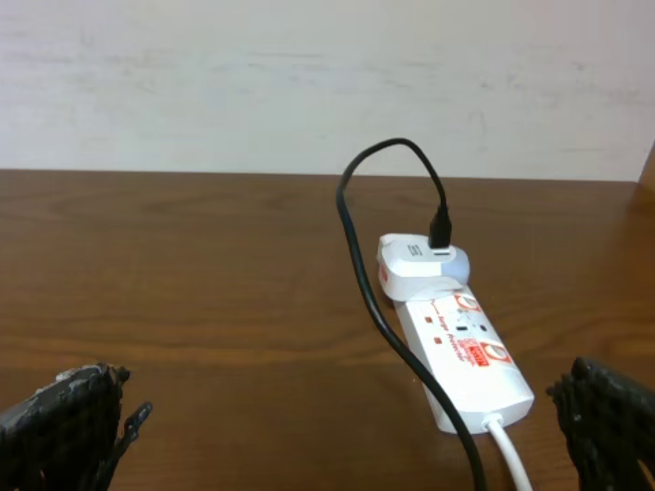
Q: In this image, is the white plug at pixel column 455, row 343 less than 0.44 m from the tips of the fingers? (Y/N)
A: Y
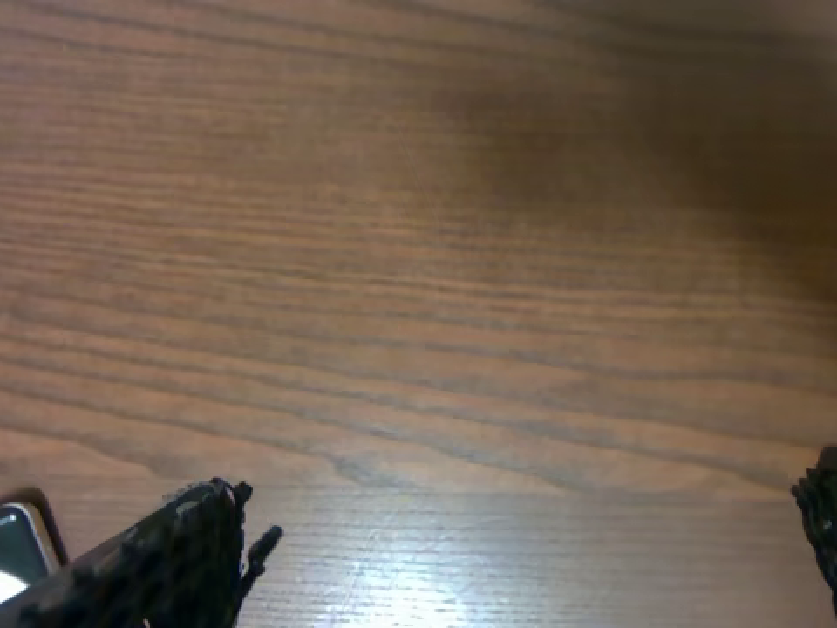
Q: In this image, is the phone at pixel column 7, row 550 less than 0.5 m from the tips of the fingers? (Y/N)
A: Y
